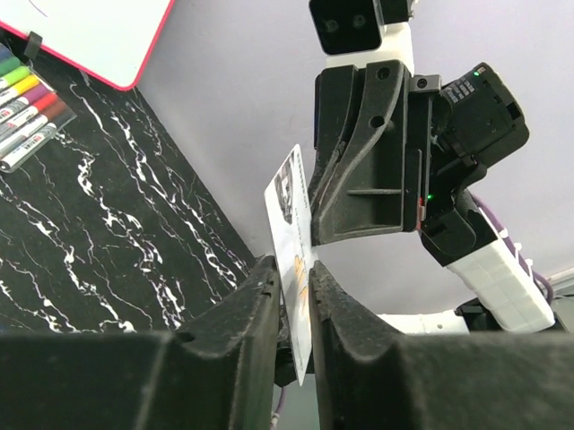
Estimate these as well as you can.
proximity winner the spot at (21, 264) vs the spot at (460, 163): the spot at (460, 163)
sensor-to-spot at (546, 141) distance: 603 millimetres
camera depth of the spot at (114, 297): 437 millimetres
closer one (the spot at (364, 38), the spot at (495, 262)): the spot at (364, 38)
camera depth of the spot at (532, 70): 569 millimetres
